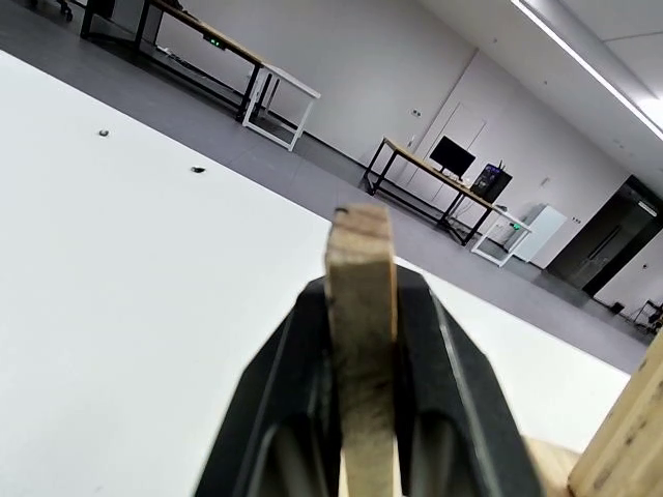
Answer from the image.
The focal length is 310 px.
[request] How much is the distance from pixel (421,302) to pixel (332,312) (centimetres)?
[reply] about 2.0 cm
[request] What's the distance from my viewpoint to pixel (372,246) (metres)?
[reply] about 0.063 m
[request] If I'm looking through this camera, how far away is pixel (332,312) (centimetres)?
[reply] about 6.1 cm
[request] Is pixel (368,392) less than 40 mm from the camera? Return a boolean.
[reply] false
